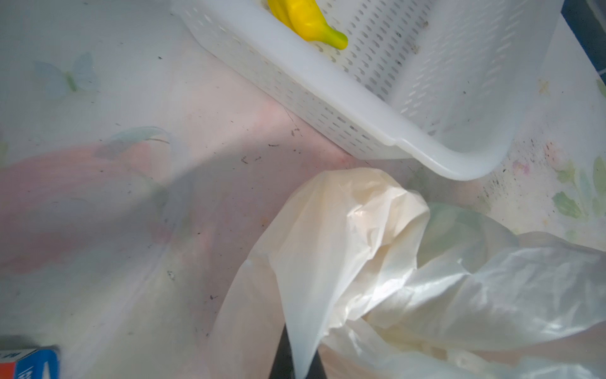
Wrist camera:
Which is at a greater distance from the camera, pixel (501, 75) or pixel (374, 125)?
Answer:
pixel (501, 75)
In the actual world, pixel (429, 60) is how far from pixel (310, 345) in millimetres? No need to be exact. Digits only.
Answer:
268
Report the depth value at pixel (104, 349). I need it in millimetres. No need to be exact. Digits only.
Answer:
157
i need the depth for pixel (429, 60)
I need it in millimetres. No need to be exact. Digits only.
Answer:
218
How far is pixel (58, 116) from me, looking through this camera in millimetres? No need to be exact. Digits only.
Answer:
164
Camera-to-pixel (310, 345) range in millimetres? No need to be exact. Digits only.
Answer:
73
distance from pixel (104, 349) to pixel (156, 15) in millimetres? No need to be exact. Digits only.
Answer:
257
